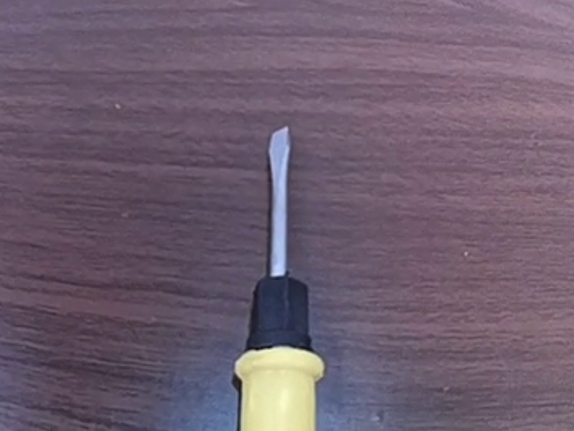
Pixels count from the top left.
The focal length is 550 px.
(1) Depth reading at the spot at pixel <226, 10>?
(a) 92 mm
(b) 197 mm
(c) 134 mm
Solution: (b) 197 mm
(2) Depth reading at the spot at pixel <15, 418>?
(a) 479 mm
(b) 114 mm
(c) 234 mm
Solution: (b) 114 mm
(3) Depth reading at the spot at pixel <343, 0>?
(a) 120 mm
(b) 206 mm
Solution: (b) 206 mm
(4) Depth reading at the spot at pixel <283, 47>?
(a) 188 mm
(b) 785 mm
(c) 384 mm
Solution: (a) 188 mm
(5) Depth reading at the spot at pixel <477, 108>?
(a) 122 mm
(b) 180 mm
Solution: (b) 180 mm
(6) Depth reading at the spot at pixel <540, 360>?
(a) 134 mm
(b) 599 mm
(c) 63 mm
(d) 283 mm
Solution: (a) 134 mm
(7) How far is the spot at pixel <439, 152> from where the picture was taken?
(a) 168 mm
(b) 353 mm
Solution: (a) 168 mm
